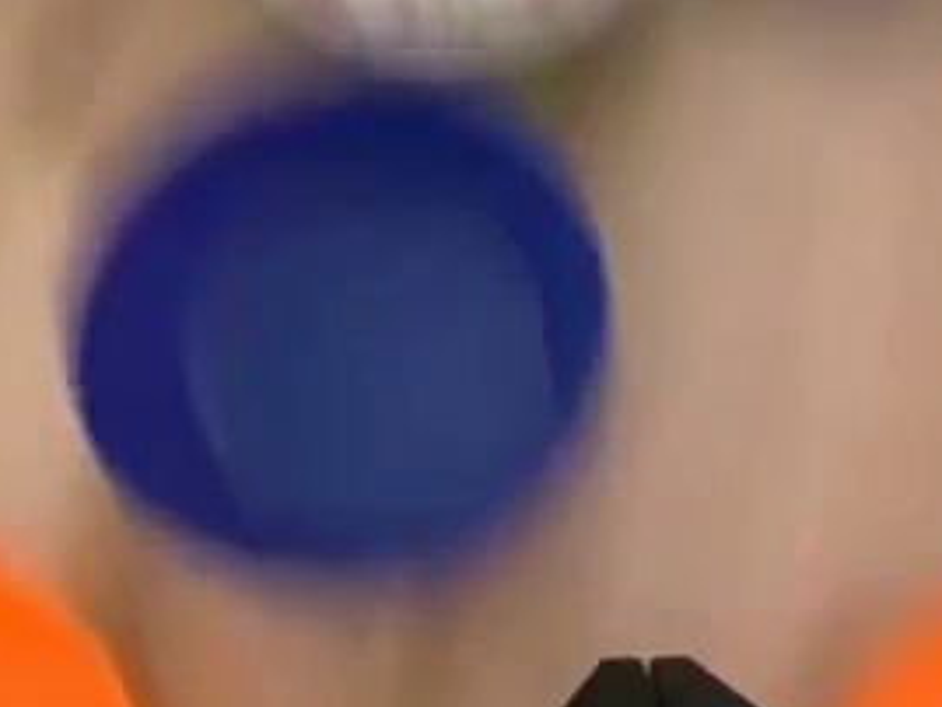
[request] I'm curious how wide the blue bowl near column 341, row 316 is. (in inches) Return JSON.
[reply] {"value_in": 4.8}
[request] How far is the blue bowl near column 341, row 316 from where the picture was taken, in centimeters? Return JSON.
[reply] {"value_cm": 28.9}
